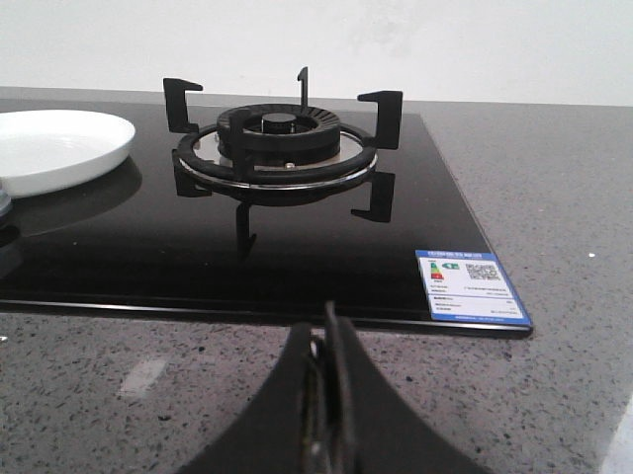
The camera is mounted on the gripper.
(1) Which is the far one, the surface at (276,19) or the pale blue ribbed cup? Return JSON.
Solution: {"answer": null}
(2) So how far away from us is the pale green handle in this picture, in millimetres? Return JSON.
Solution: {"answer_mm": null}
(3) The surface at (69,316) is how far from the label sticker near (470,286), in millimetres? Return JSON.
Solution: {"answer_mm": 203}
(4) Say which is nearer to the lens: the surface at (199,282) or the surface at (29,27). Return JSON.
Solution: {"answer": "surface at (199,282)"}
